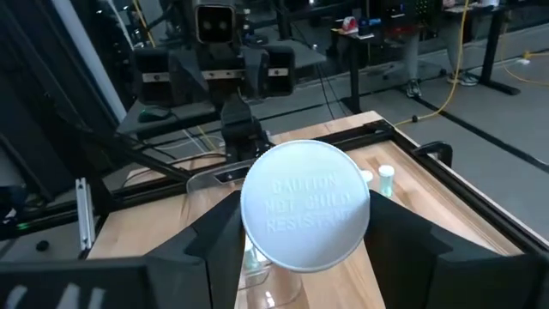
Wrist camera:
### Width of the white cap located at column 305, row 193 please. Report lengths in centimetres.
4.3 cm

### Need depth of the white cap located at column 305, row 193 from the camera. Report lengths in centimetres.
9.3 cm

